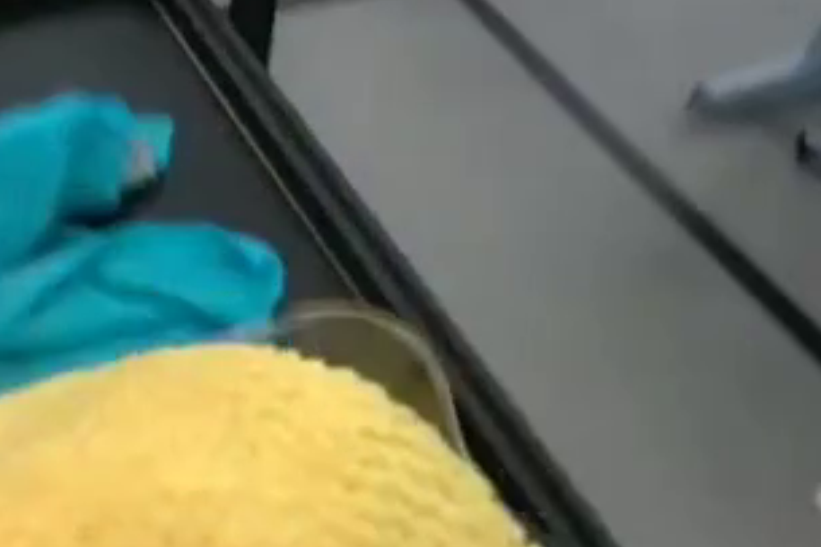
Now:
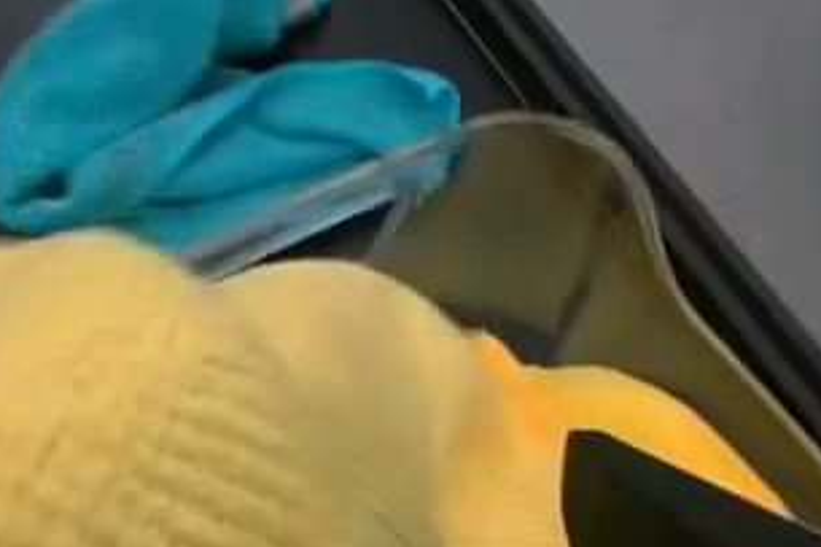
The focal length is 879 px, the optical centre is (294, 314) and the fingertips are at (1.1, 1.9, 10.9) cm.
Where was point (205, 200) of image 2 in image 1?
[40, 355]
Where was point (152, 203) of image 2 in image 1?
out of view
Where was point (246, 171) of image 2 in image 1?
[83, 327]
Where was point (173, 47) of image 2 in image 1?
[17, 208]
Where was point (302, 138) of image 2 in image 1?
[138, 299]
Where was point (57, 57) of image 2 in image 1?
out of view
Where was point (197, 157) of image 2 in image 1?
[36, 313]
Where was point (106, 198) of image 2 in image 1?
out of view
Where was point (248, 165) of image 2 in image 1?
[85, 323]
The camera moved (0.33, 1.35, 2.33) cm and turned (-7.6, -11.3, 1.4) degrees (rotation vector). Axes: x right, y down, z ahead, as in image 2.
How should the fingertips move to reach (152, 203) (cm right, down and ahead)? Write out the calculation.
Match in image 1: out of view, so can't triangulate
Depth ≈ 33.0 cm
Right of the camera = (x - centre x) * depth / focal length = (152 - 294) * 33.0 / 879 = -5.3 cm
Down from the camera = (y - centre y) * depth / focal length = (203 - 314) * 33.0 / 879 = -4.2 cm
From the fingertips = (right, down, depth) - fingertips = (-5.3, -4.2, 33.0) - (1.1, 1.9, 10.9) = (-6.4, -6.1, 22.1) cm
Between the fingers? no
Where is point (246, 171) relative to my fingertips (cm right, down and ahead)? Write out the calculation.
Match in image 1: (83, 327)
Lens distortion: small
With the camera's turn undone = (83, 327) rotated by (7.6, 11.3, -1.4) degrees = (259, 214)
Disparity in y = 214 - 171 = 43 px
Pixels from centre = 214 - 314 = -100 px
Depth = (focal length * move down - pixels from centre * move ahead) / disparity = (879 * 1.35 - (-100) * 2.33) / 43 = (1186.65 - (-233)) / 43 = 1419.65 / 43 = 33.0 cm
Right of the camera = (x - centre x) * depth / focal length = (246 - 294) * 33.0 / 879 = -1.8 cm
Down from the camera = (y - centre y) * depth / focal length = (171 - 314) * 33.0 / 879 = -5.4 cm
From the fingertips = (right, down, depth) - fingertips = (-1.8, -5.4, 33.0) - (1.1, 1.9, 10.9) = (-2.9, -7.3, 22.1) cm
Between the fingers? no
